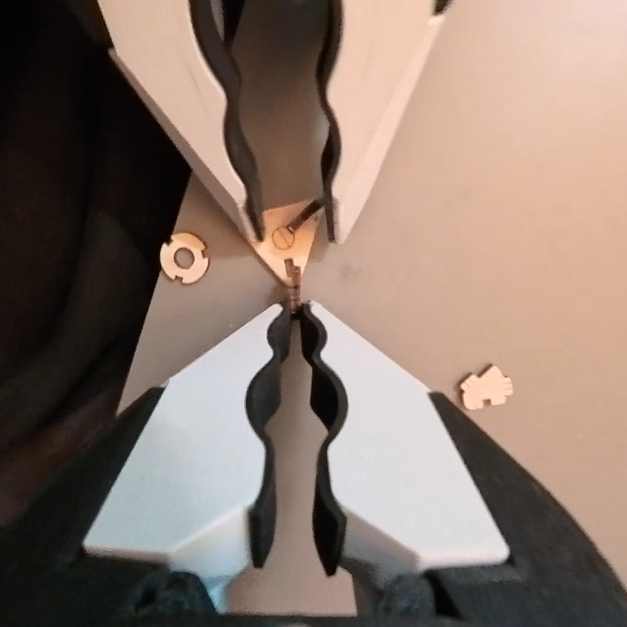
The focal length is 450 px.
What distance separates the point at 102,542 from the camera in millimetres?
61

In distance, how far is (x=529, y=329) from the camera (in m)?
0.156

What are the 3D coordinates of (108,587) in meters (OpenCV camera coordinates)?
(-0.028, 0.037, 0.056)

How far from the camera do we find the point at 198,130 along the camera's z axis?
0.113m

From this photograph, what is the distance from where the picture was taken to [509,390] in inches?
6.18

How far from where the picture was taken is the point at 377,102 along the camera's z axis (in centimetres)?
10.9

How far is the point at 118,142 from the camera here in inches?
6.07

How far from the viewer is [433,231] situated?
15.3 centimetres

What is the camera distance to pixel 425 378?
161 millimetres

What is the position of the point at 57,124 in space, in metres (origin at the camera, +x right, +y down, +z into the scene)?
(-0.083, -0.060, 0.147)

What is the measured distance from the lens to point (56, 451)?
24.5cm
